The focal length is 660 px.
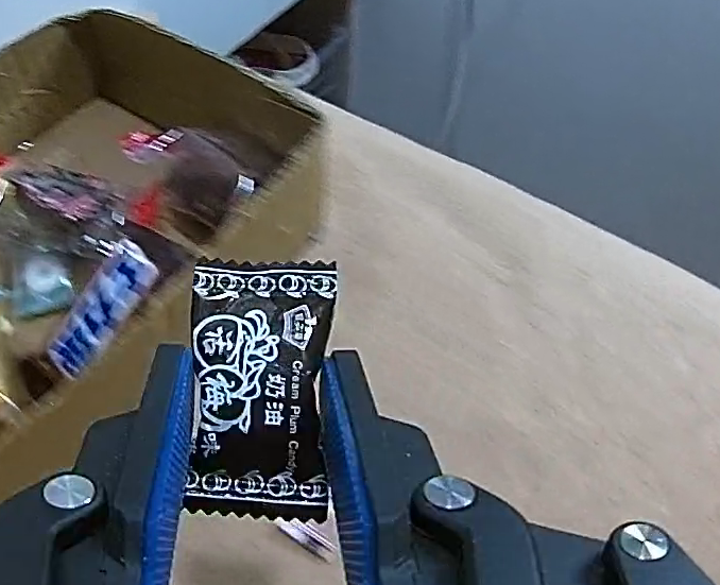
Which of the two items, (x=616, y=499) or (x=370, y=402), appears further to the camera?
(x=616, y=499)

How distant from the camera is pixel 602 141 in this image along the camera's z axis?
0.723m

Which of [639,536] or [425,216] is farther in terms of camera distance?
[425,216]

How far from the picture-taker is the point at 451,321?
0.896 feet

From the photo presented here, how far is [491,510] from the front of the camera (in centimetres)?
8.1

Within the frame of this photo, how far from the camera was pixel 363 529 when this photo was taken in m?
0.079

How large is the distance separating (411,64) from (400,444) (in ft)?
2.515

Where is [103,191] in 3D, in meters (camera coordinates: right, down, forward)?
(-0.106, -0.041, 0.255)

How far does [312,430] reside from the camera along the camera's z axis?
118 millimetres

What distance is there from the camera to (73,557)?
70 millimetres

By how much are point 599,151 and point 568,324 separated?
1.737 feet

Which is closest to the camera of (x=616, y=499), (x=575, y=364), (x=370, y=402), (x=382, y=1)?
(x=370, y=402)

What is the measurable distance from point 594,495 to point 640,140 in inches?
22.33

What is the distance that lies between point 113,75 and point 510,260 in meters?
0.224

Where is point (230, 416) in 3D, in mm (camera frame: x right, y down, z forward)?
(-23, 23, 116)

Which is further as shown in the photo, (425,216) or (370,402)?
(425,216)

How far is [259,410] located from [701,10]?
63.2cm

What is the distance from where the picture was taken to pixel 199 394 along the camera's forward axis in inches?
4.54

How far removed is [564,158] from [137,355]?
2.235 ft

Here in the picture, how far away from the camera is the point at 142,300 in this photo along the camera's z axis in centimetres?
22.0

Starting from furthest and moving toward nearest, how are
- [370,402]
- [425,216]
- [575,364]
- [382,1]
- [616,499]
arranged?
[382,1] → [425,216] → [575,364] → [616,499] → [370,402]

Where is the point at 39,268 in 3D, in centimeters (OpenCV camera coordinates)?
(-13.6, -0.8, 25.6)

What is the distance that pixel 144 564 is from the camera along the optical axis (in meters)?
0.071
